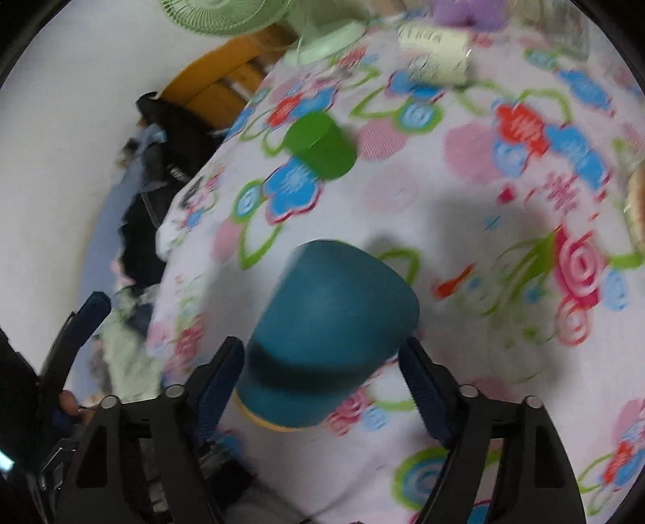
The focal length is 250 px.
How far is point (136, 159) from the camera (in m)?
0.871
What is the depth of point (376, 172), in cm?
18.8
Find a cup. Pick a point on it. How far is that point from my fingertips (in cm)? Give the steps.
Where the fingertips would meet: pixel (322, 344), depth: about 12.9 cm
Cup: pixel (327, 335), depth: about 9.0 cm
Ahead = object depth - fingertip depth = 9.0 - 12.9 = -3.9 cm
Right of the fingertips: about 0.1 cm
Down from the fingertips: about -1.5 cm
Straight-line distance = sqrt(ahead^2 + right^2 + down^2) = sqrt((-3.9)^2 + 0.1^2 + (-1.5)^2) = 4.2 cm
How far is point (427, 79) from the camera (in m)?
0.160
